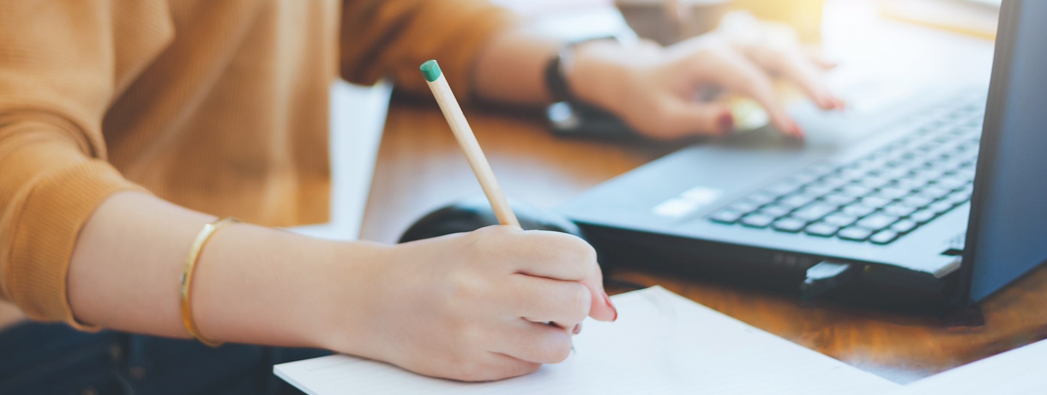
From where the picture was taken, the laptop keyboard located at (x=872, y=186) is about 0.501 m away.
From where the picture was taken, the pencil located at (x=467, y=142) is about 0.381 m away.
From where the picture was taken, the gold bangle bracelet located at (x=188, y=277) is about 0.426 m away.
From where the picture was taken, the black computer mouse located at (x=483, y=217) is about 0.459 m away.
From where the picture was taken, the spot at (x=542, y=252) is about 0.367 m away.
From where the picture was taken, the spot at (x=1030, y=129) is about 0.381 m away.
